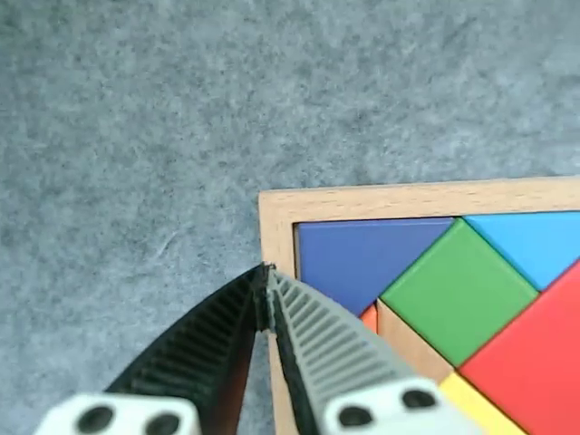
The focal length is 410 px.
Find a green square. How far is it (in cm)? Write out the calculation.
Location: (459, 294)
Edge pixels: (420, 334), (499, 255)
Size in pixels = √((499 - 420)² + (334 - 255)²) = 112 px
Actual size ≈ 3.5 cm
Distance = focal length · actual size / size in pixels = 410 · 3.5 / 112 = 12.8 cm
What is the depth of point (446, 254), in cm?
12.9
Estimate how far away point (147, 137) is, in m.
0.138
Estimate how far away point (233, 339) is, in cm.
9.8
